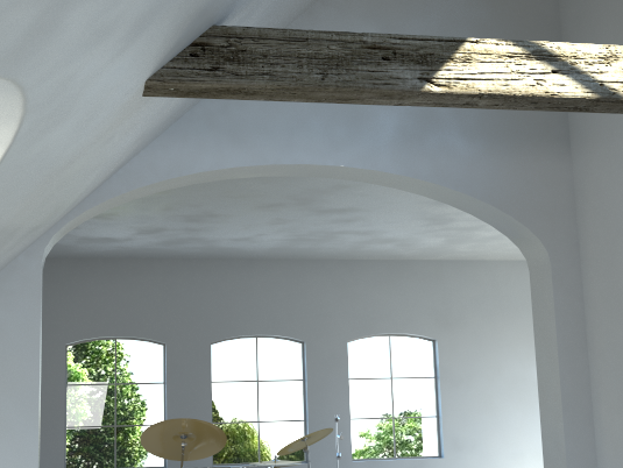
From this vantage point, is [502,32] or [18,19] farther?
[502,32]

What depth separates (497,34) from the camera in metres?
5.57

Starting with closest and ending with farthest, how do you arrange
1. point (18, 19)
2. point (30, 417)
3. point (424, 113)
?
point (18, 19)
point (30, 417)
point (424, 113)

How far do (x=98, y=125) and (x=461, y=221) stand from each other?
210 inches

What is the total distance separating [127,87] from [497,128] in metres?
2.45

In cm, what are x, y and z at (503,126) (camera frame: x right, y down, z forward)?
(102, -57, 548)

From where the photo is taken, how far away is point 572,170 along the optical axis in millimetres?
5526

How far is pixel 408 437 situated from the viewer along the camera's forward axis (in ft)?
34.4

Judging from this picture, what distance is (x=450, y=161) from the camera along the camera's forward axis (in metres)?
5.37

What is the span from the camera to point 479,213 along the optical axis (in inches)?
219

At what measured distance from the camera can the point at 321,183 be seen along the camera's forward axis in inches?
280

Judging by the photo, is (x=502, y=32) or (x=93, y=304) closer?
(x=502, y=32)

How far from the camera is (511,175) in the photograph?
214 inches

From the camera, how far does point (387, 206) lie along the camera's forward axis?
7968mm

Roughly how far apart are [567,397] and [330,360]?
17.0 feet

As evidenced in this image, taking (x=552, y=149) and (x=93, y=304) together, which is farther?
(x=93, y=304)

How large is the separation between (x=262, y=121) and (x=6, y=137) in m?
2.25

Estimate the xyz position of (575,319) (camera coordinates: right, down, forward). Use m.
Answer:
(1.36, 0.44, 5.37)

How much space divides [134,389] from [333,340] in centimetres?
202

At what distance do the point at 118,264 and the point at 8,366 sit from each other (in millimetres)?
5358

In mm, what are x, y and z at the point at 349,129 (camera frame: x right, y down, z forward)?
(196, -533, 5279)

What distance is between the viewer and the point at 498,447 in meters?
10.6

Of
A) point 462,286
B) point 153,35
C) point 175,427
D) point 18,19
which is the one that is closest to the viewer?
point 18,19
